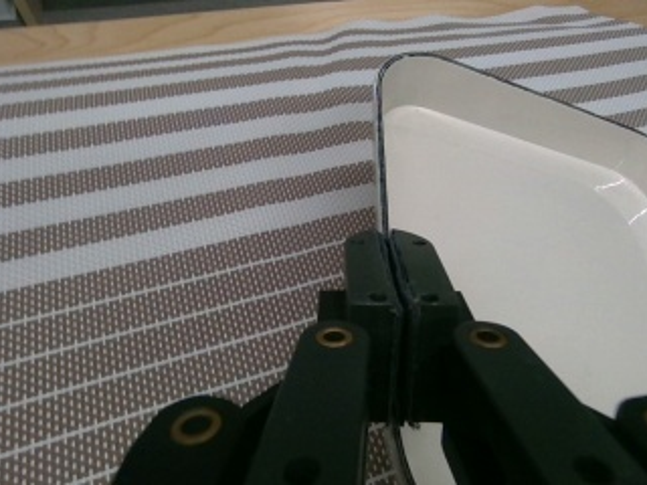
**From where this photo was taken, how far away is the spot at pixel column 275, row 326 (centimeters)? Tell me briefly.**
It's 14.4 centimeters away.

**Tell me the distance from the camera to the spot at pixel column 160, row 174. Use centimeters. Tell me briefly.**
17.4 centimeters.

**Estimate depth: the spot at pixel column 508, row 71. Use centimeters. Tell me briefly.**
Somewhere near 22.9 centimeters.

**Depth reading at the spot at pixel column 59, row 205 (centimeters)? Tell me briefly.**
It's roughly 16.3 centimeters from the lens.

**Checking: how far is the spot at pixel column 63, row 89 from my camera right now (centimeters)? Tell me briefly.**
It's roughly 19.9 centimeters from the lens.

